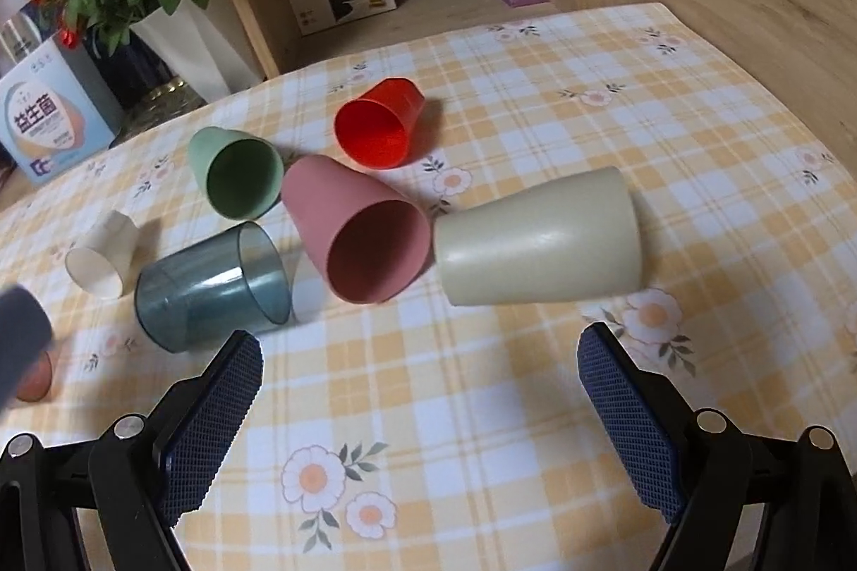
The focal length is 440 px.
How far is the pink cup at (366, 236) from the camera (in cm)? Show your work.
Physical size ≈ 11.3 cm
Edges: (309, 156), (404, 288)
Size in pixels = √((404 - 309)² + (288 - 156)²) = 163 px
Distance = focal length × physical size / size in pixels = 440 × 11.3 / 163 = 30.5 cm
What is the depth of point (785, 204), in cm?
24.5
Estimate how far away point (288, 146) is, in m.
0.421
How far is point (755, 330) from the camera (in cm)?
19.7
